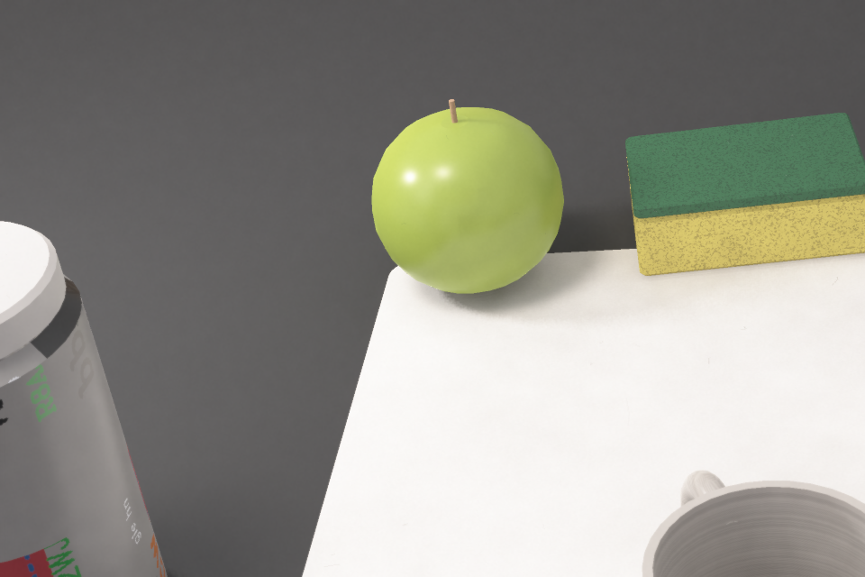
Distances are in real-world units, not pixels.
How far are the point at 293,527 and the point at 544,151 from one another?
0.202 metres

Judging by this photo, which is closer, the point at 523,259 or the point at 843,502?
the point at 843,502

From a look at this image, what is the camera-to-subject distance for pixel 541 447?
673 millimetres

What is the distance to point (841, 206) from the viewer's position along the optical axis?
738 millimetres

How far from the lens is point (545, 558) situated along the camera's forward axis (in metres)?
0.620

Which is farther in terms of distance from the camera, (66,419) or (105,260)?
(105,260)

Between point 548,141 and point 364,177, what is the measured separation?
9.5 cm

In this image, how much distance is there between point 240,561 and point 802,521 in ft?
0.738

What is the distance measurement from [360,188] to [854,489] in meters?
0.333

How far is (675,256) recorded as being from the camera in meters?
0.755

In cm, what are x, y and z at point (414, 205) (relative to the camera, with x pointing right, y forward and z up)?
(-0.7, 73.0, 3.5)

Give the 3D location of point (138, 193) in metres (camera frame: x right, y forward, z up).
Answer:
(-0.153, 0.904, 0.049)

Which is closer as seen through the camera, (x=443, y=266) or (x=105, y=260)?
(x=443, y=266)

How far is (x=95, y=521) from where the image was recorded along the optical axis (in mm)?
575

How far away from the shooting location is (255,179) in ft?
2.942

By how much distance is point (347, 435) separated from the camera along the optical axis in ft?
2.291

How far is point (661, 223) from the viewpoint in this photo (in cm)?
74.6
